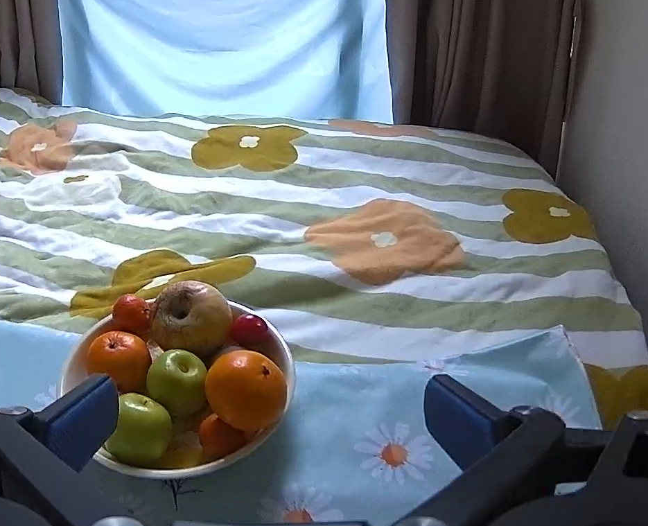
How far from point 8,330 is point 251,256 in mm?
452

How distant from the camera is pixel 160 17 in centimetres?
146.8

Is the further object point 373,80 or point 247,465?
point 373,80

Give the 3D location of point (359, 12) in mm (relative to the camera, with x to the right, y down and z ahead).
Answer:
(124, -771, 1469)

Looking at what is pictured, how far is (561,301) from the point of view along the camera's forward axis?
776mm

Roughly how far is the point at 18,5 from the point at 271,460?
1.615 meters

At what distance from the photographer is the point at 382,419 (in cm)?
41.8

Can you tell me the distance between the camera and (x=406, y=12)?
133.0 cm

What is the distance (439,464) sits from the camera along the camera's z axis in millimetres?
383

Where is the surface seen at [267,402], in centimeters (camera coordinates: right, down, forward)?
(-3.9, 9.8, 35.4)

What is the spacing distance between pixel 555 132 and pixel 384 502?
1334mm

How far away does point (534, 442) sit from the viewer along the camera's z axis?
0.266ft

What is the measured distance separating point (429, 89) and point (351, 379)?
1.250 m

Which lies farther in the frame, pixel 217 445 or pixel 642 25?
pixel 642 25

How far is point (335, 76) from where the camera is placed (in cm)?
158.6

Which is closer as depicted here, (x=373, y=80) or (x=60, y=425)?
(x=60, y=425)

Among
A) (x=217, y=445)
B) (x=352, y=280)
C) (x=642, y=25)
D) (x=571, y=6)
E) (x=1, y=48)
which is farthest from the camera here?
(x=1, y=48)

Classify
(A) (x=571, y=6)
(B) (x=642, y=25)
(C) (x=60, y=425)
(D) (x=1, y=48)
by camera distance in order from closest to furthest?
1. (C) (x=60, y=425)
2. (B) (x=642, y=25)
3. (A) (x=571, y=6)
4. (D) (x=1, y=48)

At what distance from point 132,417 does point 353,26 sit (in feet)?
4.773

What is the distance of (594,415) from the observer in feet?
1.298

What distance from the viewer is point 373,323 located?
2.532 feet

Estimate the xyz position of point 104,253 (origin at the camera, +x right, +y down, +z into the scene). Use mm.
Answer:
(-402, -18, 894)

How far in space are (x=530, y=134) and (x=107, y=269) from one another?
1.245 meters
